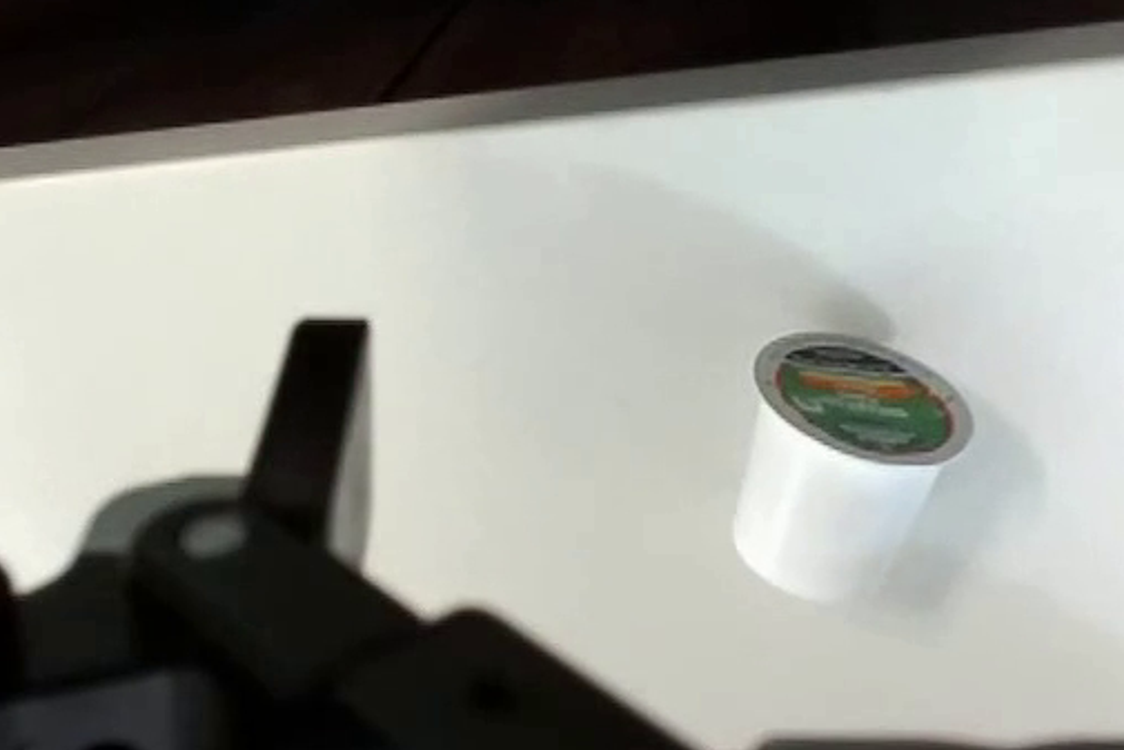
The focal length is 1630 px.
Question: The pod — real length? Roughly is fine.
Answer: Roughly 60 mm.

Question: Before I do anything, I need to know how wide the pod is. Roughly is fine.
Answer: Roughly 42 mm.

